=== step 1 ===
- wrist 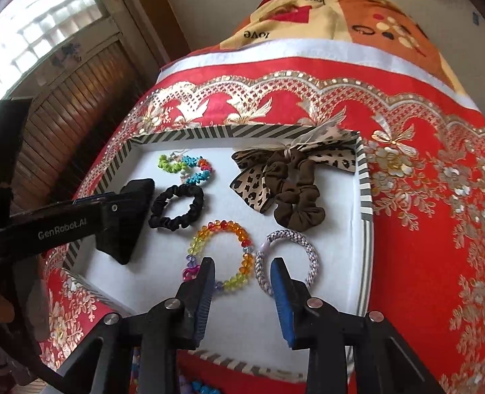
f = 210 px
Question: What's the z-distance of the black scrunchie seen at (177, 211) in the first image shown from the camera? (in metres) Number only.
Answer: 0.23

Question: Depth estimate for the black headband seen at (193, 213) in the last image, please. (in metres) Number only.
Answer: 0.21

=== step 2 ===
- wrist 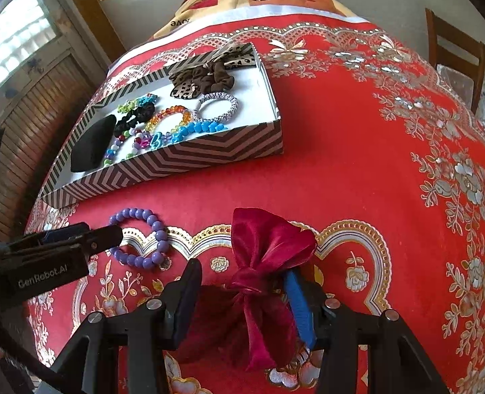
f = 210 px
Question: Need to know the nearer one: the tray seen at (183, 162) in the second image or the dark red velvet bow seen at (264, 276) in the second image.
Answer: dark red velvet bow

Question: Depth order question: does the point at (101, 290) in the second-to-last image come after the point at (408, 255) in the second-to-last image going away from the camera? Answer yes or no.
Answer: Yes

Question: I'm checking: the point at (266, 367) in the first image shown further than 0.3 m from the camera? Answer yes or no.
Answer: No

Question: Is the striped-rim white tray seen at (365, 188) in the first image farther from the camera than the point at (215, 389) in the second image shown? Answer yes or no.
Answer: Yes

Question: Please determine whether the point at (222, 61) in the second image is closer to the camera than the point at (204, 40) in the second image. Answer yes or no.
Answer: Yes

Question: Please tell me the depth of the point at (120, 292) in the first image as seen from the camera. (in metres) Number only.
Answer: 0.19

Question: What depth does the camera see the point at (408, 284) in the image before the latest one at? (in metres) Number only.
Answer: 0.13

